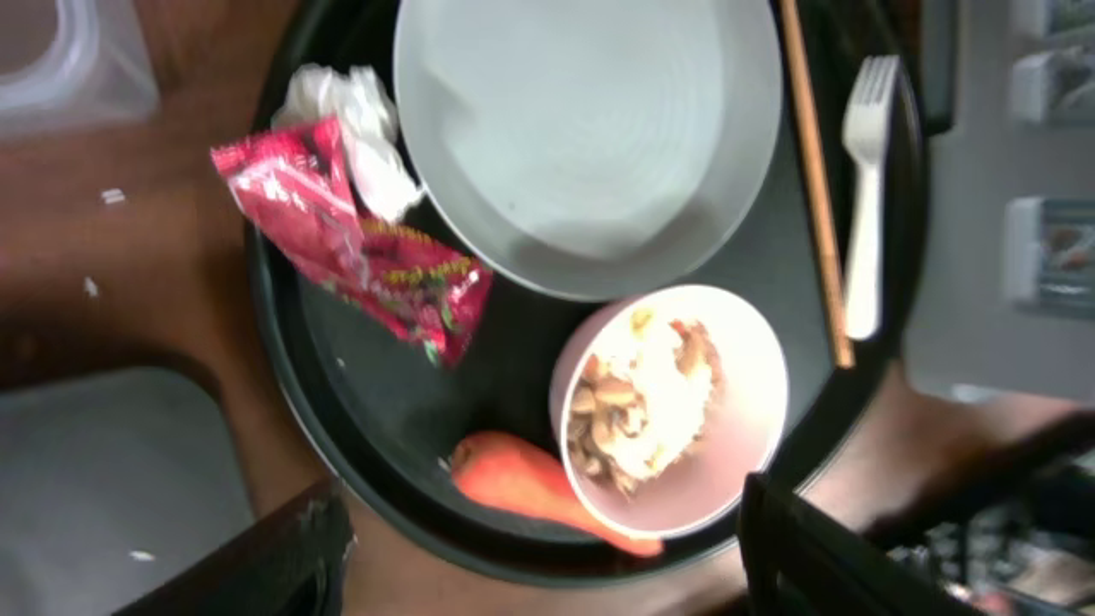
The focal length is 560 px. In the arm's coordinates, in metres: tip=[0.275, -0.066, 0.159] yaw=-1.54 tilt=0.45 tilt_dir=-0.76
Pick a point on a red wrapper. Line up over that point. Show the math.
Red wrapper: at (420, 284)
Spot straight below the gripper: (435, 339)
Gap right in the picture ≈ -0.005 m
Gap up in the picture ≈ 0.022 m
Picture right, in the arm's axes = (cos(yaw), sin(yaw)) = (cos(-1.54), sin(-1.54)) = (0.031, -1.000)
Picture up, in the arm's axes = (-sin(yaw), cos(yaw)) = (1.000, 0.031)
Move = gap right × picture right + gap up × picture up = -0.005 × (0.031, -1.000) + 0.022 × (1.000, 0.031) = (0.022, 0.006) m
Target = tip + move = (0.275, -0.066) + (0.022, 0.006) = (0.297, -0.060) m
Distance to move = √(0.022² + 0.006²) = 0.023 m
Lined up before moving (within 0.02 m)? 0.023 ≥ 0.02, so no
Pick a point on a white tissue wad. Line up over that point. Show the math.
White tissue wad: at (329, 93)
Spot straight below the gripper: (435, 339)
Gap right in the picture ≈ -0.036 m
Gap up in the picture ≈ 0.092 m
Picture right, in the arm's axes = (cos(yaw), sin(yaw)) = (cos(-1.54), sin(-1.54)) = (0.031, -1.000)
Picture up, in the arm's axes = (-sin(yaw), cos(yaw)) = (1.000, 0.031)
Move = gap right × picture right + gap up × picture up = -0.036 × (0.031, -1.000) + 0.092 × (1.000, 0.031) = (0.091, 0.039) m
Target = tip + move = (0.275, -0.066) + (0.091, 0.039) = (0.366, -0.027) m
Distance to move = √(0.091² + 0.039²) = 0.099 m
Lined up before moving (within 0.02 m)? 0.099 ≥ 0.02, so no
